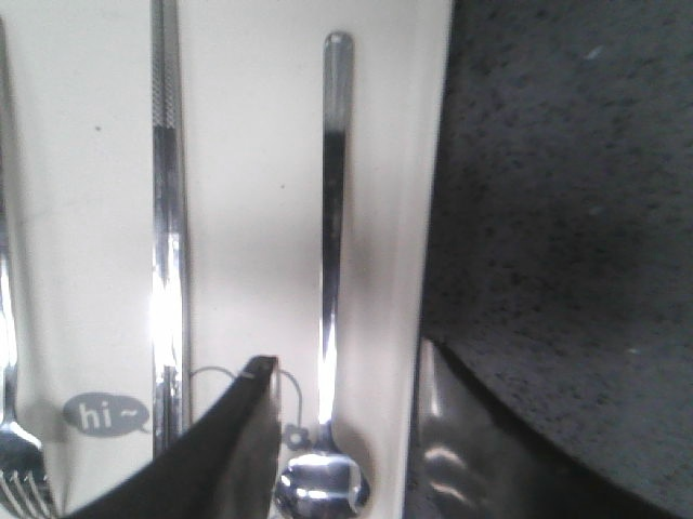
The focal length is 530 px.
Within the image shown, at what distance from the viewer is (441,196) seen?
189 millimetres

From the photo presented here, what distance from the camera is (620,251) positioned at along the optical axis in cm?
19.1

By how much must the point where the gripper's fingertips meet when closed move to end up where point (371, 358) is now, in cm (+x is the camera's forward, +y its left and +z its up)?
(8.0, -0.8, -0.9)

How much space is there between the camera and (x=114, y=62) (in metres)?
0.179

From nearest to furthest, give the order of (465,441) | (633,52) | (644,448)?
(465,441), (633,52), (644,448)

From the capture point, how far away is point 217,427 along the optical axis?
0.271 feet

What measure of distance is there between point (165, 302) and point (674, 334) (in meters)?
0.185

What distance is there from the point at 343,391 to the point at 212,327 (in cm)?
5.4

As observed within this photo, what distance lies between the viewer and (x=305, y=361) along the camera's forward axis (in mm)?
197

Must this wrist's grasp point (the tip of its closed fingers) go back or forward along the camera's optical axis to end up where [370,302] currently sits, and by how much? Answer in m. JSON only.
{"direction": "forward", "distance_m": 0.077}

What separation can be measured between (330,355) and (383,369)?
20 mm

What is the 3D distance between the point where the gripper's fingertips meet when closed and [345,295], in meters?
0.078

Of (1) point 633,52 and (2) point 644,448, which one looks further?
(2) point 644,448

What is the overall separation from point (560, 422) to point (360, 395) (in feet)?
0.249

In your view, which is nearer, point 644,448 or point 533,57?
point 533,57

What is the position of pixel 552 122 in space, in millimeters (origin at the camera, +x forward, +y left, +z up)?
(184, -72, 43)

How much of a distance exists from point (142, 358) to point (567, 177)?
0.166m

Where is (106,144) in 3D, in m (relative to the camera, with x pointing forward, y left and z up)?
(0.184, 0.081, 0.035)

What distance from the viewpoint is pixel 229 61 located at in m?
0.179

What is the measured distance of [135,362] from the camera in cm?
19.7

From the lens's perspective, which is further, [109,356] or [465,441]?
[109,356]

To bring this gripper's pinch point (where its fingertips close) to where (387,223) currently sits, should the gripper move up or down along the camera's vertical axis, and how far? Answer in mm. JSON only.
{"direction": "up", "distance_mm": 40}

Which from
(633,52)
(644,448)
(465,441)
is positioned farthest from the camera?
(644,448)

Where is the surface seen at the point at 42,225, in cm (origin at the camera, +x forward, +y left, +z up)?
(18.9, 10.6, 0.8)

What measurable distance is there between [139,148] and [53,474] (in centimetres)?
12.8

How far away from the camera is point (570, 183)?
18.7cm

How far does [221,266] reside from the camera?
0.192 m
